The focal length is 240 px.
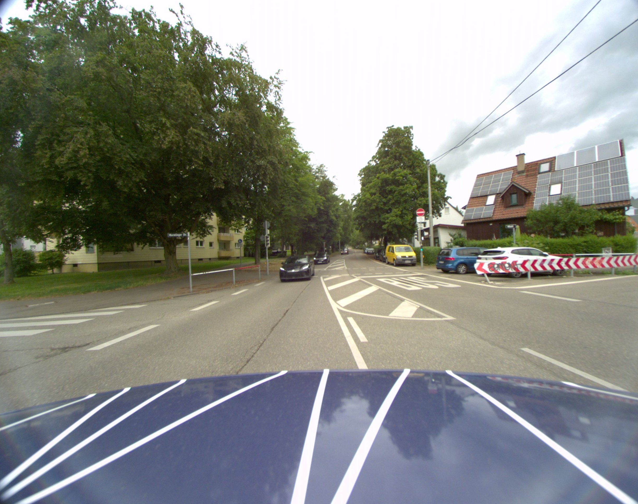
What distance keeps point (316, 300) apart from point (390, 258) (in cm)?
1552

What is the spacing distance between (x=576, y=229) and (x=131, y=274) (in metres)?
34.9

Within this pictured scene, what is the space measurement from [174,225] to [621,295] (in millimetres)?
27313

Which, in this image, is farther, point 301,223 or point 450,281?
point 301,223

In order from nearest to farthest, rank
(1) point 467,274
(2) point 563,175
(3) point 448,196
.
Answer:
1. (1) point 467,274
2. (2) point 563,175
3. (3) point 448,196

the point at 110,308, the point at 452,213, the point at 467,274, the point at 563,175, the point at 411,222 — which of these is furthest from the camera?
the point at 452,213

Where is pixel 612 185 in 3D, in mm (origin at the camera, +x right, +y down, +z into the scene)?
(21028, -4737, 16341)

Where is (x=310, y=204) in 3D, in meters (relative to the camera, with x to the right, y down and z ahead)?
(-0.80, -4.67, 23.55)

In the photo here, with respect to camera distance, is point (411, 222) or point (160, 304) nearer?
point (160, 304)

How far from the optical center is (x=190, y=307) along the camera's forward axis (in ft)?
28.9

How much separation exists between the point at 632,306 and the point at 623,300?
0.89 meters

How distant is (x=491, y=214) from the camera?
21334 mm

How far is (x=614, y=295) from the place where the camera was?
7016mm

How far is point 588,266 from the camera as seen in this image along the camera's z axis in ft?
35.5

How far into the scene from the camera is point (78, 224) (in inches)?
582

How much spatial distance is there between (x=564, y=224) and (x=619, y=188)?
495 centimetres

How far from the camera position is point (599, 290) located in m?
7.92

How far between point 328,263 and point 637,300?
26.0 m

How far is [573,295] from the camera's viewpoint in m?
7.30

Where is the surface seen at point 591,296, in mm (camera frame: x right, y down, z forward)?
(8386, 1383, 7046)

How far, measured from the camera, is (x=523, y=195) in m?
19.9

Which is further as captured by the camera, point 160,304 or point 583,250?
point 583,250

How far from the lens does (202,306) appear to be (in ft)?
29.0
